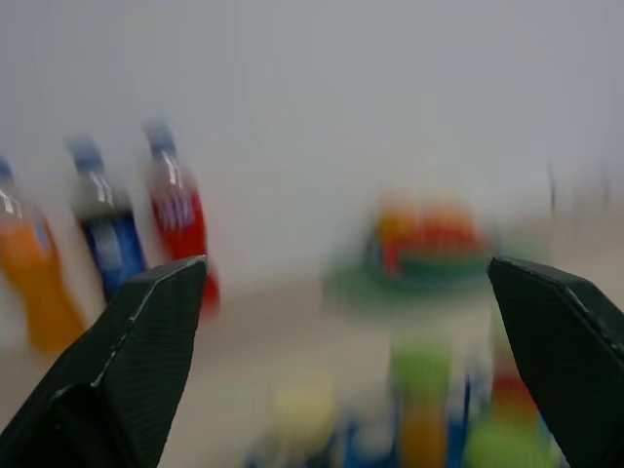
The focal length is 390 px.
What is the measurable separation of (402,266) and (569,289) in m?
0.489

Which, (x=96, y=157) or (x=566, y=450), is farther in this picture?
(x=96, y=157)

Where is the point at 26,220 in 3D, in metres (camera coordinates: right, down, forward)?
(-0.333, -0.017, 0.447)

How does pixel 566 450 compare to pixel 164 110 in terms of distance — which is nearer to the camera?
pixel 566 450

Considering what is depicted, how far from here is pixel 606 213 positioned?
79.1 centimetres

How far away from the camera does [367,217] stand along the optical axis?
0.664 metres

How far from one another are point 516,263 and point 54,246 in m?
0.538

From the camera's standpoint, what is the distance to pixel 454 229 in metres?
0.582

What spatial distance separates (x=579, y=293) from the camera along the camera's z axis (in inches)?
2.79

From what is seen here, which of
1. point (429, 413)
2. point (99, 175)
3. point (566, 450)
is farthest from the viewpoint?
point (99, 175)

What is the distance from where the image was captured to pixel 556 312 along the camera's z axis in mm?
73

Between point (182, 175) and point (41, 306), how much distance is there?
23.7 cm

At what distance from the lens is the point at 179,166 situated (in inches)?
20.07

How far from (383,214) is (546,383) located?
0.563 metres

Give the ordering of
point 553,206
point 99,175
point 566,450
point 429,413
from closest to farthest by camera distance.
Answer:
point 566,450 → point 429,413 → point 99,175 → point 553,206

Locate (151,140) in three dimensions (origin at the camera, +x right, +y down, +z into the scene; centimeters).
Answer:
(-20.7, -12.2, 49.7)

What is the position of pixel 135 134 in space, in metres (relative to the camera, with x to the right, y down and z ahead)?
(-0.230, -0.132, 0.500)

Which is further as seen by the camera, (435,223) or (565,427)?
(435,223)

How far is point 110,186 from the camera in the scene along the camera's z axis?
0.484 meters

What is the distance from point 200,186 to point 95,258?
6.48 inches

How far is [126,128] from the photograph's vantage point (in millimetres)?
494

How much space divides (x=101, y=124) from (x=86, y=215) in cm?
11.8

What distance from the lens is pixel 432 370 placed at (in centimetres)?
20.1
